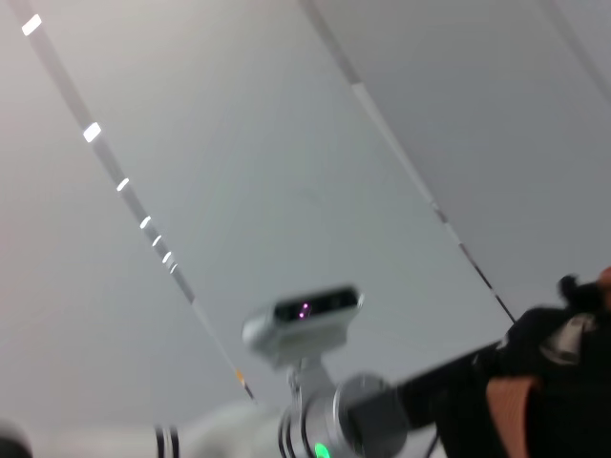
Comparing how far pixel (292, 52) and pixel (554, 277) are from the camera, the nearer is pixel (554, 277).
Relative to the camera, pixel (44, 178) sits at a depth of 35.5 in.
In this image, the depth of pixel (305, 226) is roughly 37.3 in.
